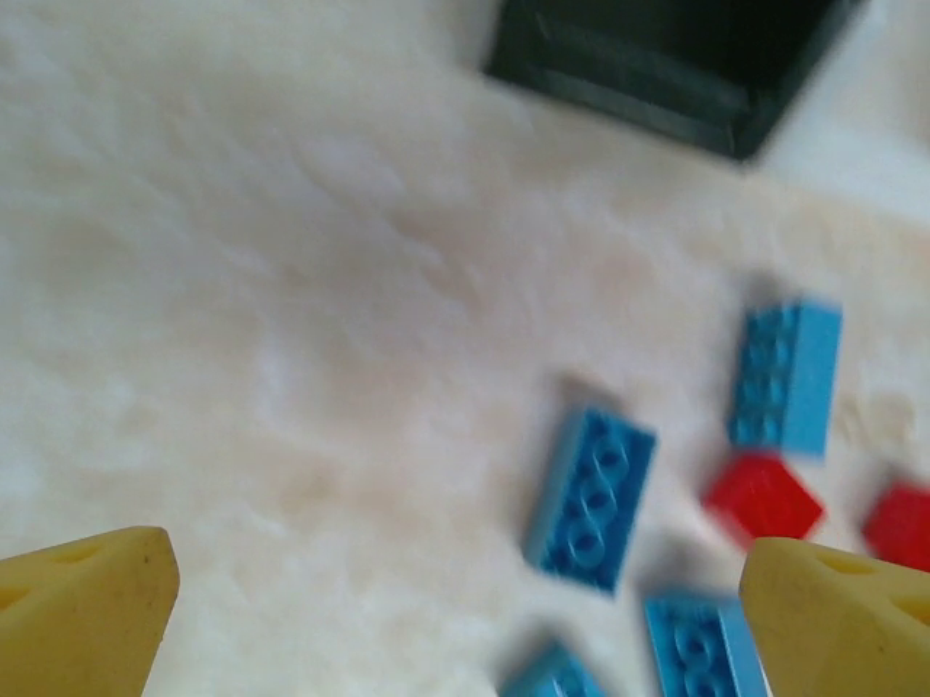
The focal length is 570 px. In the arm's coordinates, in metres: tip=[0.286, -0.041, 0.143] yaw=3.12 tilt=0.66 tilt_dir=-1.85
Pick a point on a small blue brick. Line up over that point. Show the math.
Small blue brick: pixel (702, 638)
Going straight down, the gripper lands at: (391, 502)
Error right in the image ≈ 0.112 m
Error up in the image ≈ -0.048 m
Image right, in the arm's axes = (cos(yaw), sin(yaw)) = (cos(3.12), sin(3.12)) = (-1.000, 0.022)
Image up, in the arm's axes = (-sin(yaw), cos(yaw)) = (-0.022, -1.000)
Move = error right × image right + error up × image up = 0.112 × (-1.000, 0.022) + (-0.048) × (-0.022, -1.000) = (-0.111, 0.050) m
Goal = tip + move = (0.286, -0.041) + (-0.111, 0.050) = (0.175, 0.009) m
Length of the move = √((-0.111)² + 0.050²) = 0.122 m
Lined up already (within 0.02 m)? 0.122 ≥ 0.02, so no
